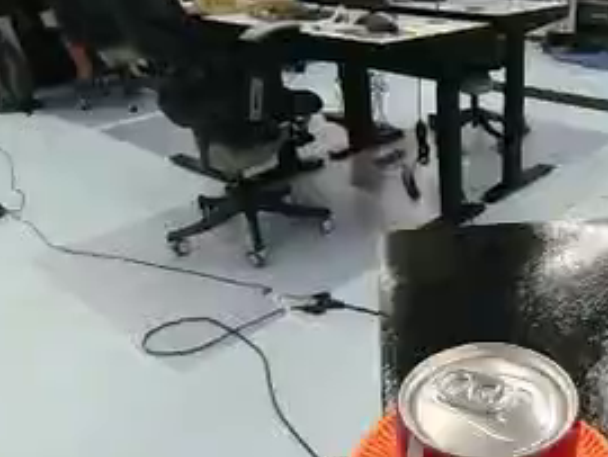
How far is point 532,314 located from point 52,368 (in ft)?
5.749

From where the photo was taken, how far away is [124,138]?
409.9 cm

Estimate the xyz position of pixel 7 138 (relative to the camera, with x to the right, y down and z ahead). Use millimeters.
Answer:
(-1741, -490, 4310)

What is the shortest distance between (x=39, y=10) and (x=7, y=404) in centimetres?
388.2

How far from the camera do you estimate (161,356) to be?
1818 mm

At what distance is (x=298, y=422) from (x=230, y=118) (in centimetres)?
111.2

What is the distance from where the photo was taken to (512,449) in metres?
0.130

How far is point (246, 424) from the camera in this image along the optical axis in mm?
1465

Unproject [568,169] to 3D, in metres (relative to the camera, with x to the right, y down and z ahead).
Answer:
(1.420, -0.366, 2.848)

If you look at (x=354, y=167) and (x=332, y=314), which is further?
(x=354, y=167)

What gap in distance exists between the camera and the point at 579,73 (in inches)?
193.53

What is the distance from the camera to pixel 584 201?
8.058 feet

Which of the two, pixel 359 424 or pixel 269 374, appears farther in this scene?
pixel 269 374

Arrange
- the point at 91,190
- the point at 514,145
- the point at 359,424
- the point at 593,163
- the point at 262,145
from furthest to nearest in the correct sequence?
the point at 91,190 > the point at 593,163 > the point at 514,145 > the point at 262,145 > the point at 359,424

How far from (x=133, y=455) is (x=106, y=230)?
4.876 feet

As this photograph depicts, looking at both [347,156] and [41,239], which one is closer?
[41,239]

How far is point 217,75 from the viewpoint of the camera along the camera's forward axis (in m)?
2.041

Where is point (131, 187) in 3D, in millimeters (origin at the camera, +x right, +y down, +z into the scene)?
(-812, -167, 3253)

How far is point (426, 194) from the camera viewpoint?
276.6 cm

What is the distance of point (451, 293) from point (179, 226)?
2.375m

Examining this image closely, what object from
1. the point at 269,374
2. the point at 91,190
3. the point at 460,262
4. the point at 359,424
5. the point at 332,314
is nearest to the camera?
the point at 460,262

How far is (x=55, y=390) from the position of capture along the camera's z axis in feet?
5.751

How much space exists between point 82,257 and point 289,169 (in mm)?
1052
